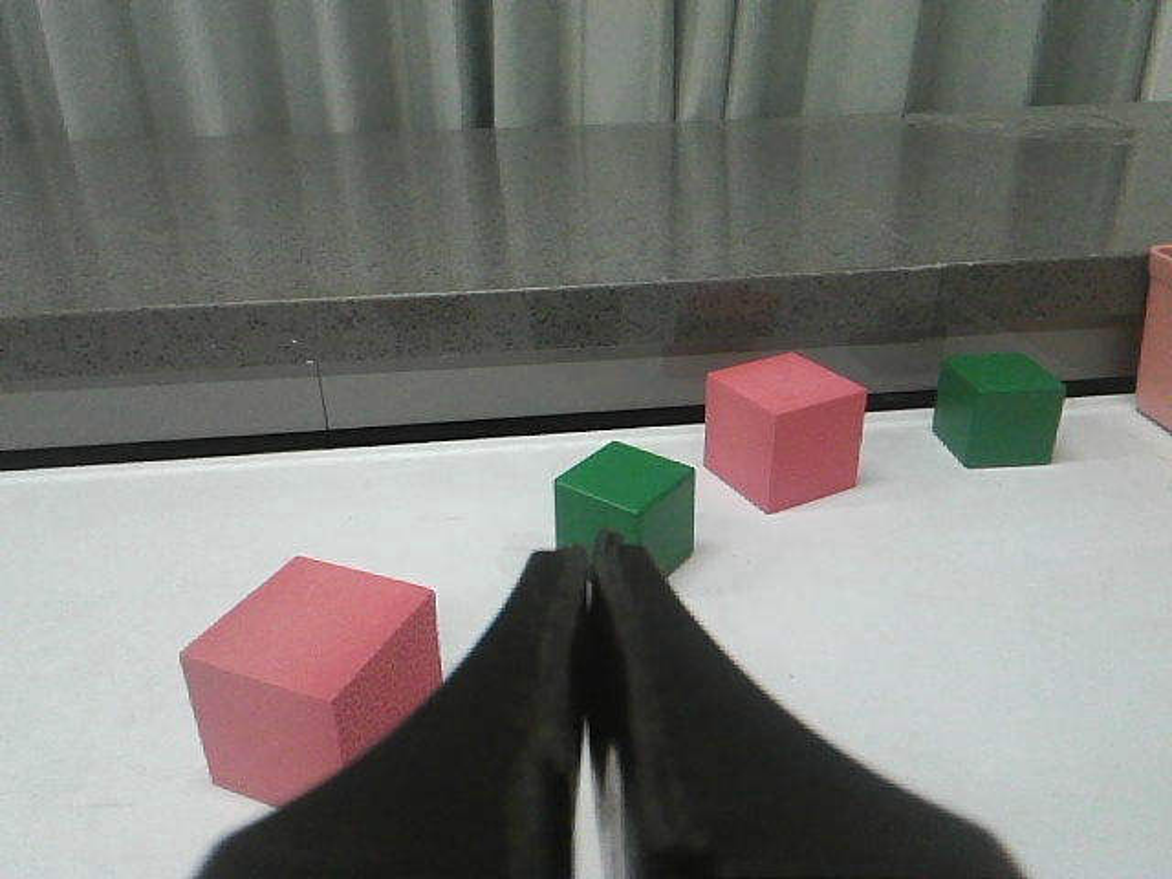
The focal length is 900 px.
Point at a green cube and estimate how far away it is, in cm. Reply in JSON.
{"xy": [627, 502], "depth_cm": 39.4}
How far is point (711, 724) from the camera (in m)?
0.071
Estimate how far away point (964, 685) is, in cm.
35.7
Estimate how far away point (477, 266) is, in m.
0.544
